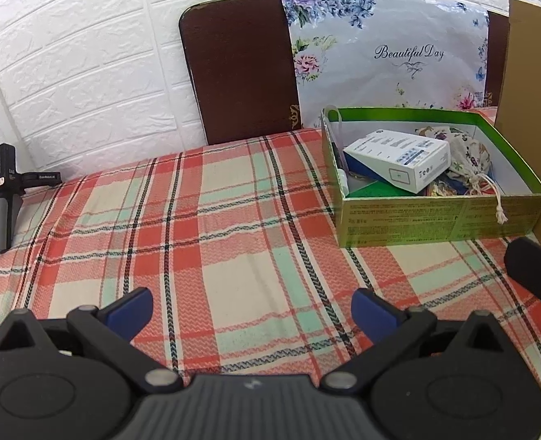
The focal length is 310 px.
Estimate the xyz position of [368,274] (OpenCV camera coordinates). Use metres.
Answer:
(0.097, 0.053, 0.288)

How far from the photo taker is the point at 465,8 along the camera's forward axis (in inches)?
16.20

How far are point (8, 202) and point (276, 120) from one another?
49.8cm

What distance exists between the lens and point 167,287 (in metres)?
0.30

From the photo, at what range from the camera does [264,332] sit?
0.831 ft

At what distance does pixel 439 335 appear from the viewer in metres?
0.08

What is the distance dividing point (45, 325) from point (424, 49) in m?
0.65

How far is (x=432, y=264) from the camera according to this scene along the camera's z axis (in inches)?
11.25

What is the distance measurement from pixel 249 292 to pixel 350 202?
12.7cm

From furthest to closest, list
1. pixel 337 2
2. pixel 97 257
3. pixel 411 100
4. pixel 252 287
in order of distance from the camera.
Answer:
pixel 411 100, pixel 337 2, pixel 97 257, pixel 252 287

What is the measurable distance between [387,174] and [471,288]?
15.3 centimetres

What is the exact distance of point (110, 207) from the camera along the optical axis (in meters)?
0.41

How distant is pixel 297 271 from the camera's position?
299mm

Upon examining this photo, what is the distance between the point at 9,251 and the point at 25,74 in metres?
0.31

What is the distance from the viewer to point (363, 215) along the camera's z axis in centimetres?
28.3

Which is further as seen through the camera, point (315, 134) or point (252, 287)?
point (315, 134)

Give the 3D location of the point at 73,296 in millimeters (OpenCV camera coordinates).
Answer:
(-225, 90, 291)

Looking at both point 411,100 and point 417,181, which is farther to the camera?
point 411,100

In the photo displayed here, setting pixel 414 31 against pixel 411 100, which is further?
pixel 411 100

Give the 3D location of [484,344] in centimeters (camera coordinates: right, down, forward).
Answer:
(6.8, 3.9, 7.3)

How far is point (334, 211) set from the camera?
1.143ft

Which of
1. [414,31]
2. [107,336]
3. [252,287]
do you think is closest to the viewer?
[107,336]

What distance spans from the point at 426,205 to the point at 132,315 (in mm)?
265
